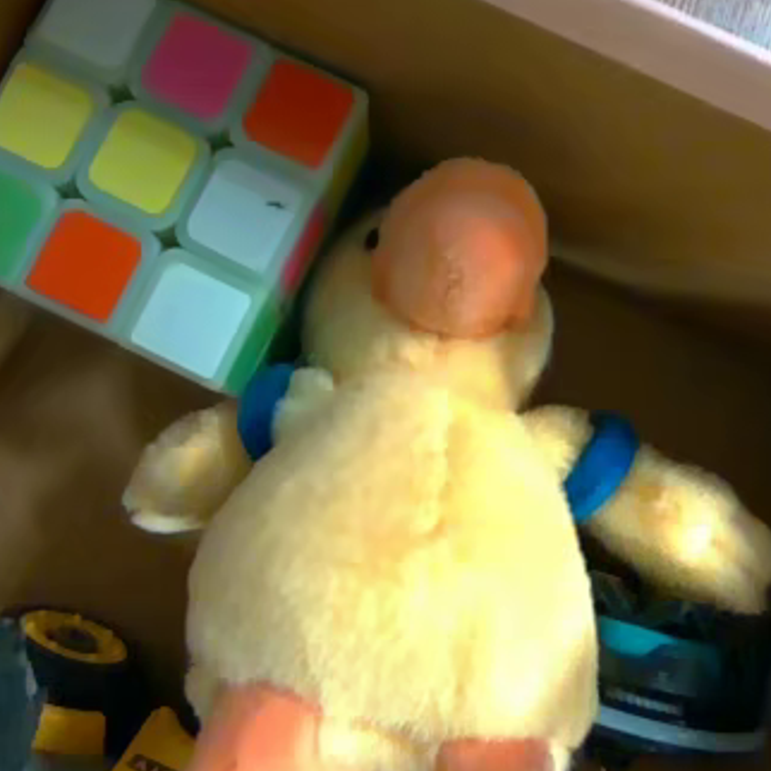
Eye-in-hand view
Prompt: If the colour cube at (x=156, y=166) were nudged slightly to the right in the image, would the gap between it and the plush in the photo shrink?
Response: Yes

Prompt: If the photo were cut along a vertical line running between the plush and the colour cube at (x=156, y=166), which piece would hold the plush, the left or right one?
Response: Right

